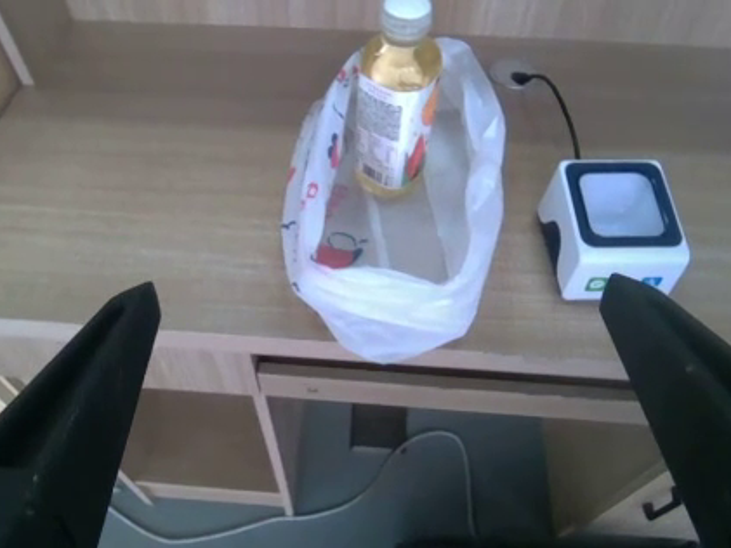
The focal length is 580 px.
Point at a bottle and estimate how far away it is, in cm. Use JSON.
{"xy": [400, 68], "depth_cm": 46.6}
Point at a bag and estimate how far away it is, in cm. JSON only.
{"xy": [365, 283], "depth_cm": 41.0}
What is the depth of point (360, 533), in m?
1.084
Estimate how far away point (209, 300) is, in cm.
50.8
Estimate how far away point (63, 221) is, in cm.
56.2
